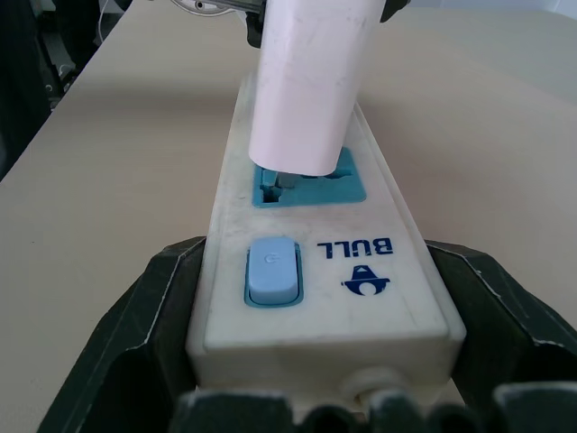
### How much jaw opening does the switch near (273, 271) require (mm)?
The switch near (273, 271) is approximately 11 mm in width.

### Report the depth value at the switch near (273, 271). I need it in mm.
The switch near (273, 271) sits 76 mm from the camera.

